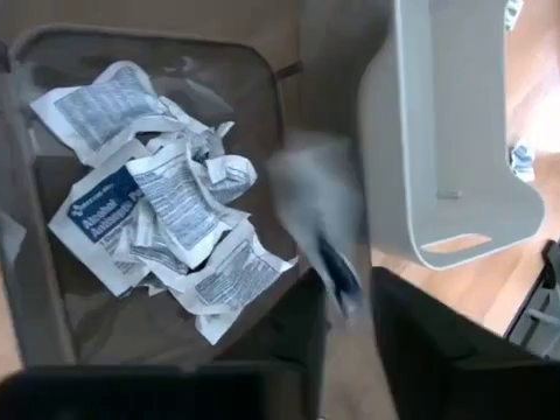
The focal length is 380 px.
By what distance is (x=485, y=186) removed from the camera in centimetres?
25.6

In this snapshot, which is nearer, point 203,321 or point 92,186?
point 92,186

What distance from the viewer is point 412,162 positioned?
0.274m

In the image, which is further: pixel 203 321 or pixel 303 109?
pixel 303 109

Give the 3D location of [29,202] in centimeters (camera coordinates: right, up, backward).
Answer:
(-9.9, 0.3, -15.7)

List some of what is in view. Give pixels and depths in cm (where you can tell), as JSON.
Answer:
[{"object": "blurred grey-blue packet", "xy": [324, 222]}, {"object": "grey tray", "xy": [446, 128], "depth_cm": 27.8}, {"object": "brown tray", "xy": [4, 233], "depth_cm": 15.3}]

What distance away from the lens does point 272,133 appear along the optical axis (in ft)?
0.700

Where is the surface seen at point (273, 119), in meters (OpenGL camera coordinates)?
(-0.003, 0.051, -0.213)

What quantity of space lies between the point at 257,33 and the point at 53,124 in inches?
4.42

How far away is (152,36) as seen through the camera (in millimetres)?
178

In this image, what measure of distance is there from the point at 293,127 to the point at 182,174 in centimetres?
7.9

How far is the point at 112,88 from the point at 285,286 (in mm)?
134

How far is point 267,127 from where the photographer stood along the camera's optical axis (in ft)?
0.694

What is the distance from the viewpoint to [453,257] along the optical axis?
0.191 meters

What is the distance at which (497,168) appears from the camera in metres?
0.248

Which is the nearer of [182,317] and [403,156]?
[403,156]

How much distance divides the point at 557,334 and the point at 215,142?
2477mm

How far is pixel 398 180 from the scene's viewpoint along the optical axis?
16.0cm
